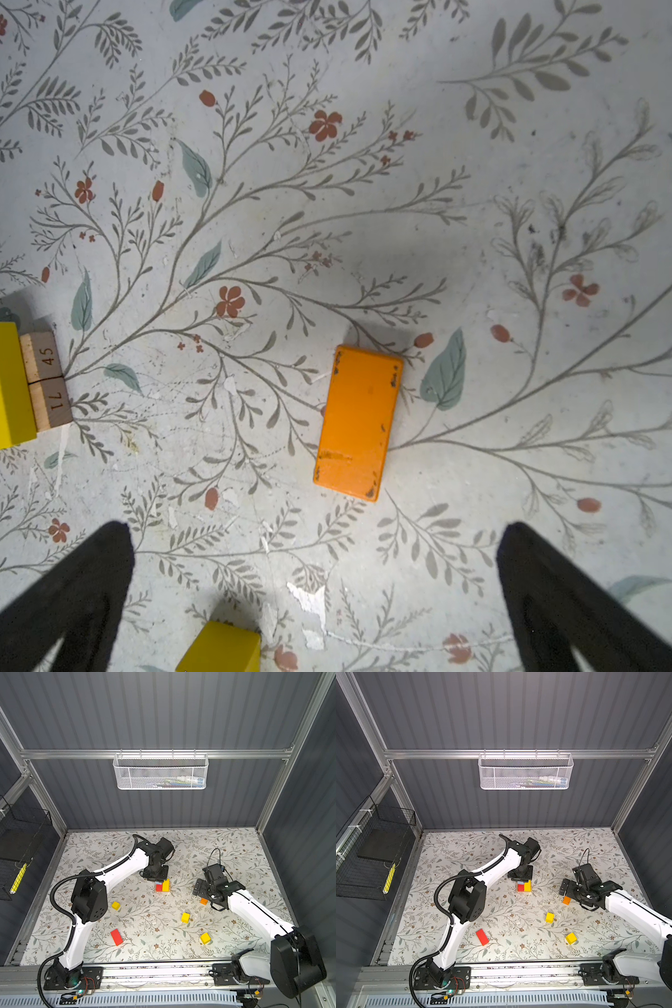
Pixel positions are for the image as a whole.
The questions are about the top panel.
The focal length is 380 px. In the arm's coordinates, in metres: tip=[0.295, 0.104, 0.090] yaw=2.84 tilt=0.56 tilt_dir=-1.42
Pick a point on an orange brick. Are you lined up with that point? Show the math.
Orange brick: pixel (358, 422)
Spot straight below the gripper: (355, 460)
Gap right in the image ≈ 0.002 m
Gap up in the image ≈ 0.015 m
Image right, in the arm's axes = (cos(yaw), sin(yaw)) = (cos(2.84), sin(2.84)) = (-0.955, 0.297)
Image up, in the arm's axes = (-sin(yaw), cos(yaw)) = (-0.297, -0.955)
Move = gap right * image right + gap up * image up = 0.002 * (-0.955, 0.297) + 0.015 * (-0.297, -0.955) = (-0.006, -0.014) m
Goal = tip + move = (0.295, 0.104) + (-0.006, -0.014) = (0.289, 0.090) m
Distance to move = sqrt((-0.006)^2 + (-0.014)^2) = 0.015 m
Lined up (within 0.02 m)? 0.015 < 0.02, so yes
